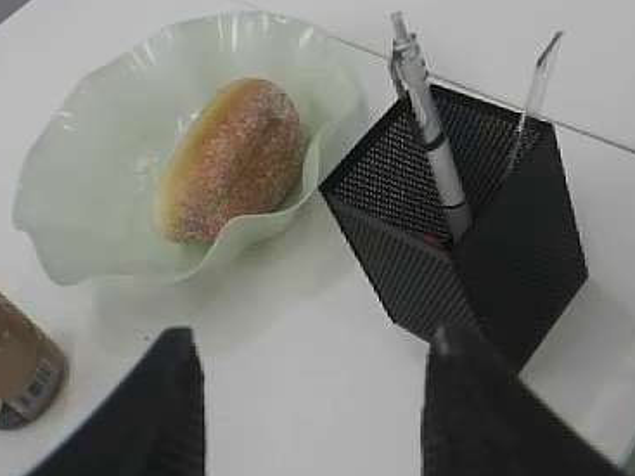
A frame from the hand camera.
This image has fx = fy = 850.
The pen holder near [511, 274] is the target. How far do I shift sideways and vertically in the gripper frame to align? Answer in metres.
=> Right by 0.087 m and down by 0.111 m
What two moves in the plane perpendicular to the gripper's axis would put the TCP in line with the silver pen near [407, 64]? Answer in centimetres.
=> Right by 4.7 cm and down by 3.6 cm
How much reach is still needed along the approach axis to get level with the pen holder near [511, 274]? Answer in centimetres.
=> Approximately 19.9 cm
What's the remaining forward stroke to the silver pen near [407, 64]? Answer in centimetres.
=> Approximately 24.7 cm
